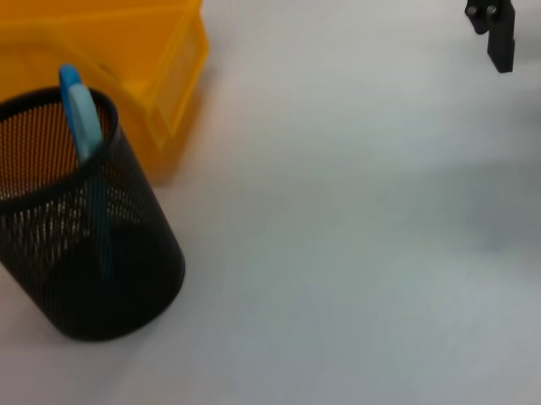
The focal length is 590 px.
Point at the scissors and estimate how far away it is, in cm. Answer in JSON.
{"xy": [83, 116], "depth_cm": 25.1}
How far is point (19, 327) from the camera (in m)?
0.328
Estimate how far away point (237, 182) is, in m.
0.381
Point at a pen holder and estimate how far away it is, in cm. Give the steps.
Location: (89, 253)
Edges: (17, 98), (126, 333)
Size in the image = sqrt((126 - 17)^2 + (333 - 98)^2) = 259 px
Actual size: about 12.8 cm
Distance = focal length * actual size / size in the image = 590 * 12.8 / 259 = 29.2 cm
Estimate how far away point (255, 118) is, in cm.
42.7
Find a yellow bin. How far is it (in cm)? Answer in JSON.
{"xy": [147, 58], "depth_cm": 47.0}
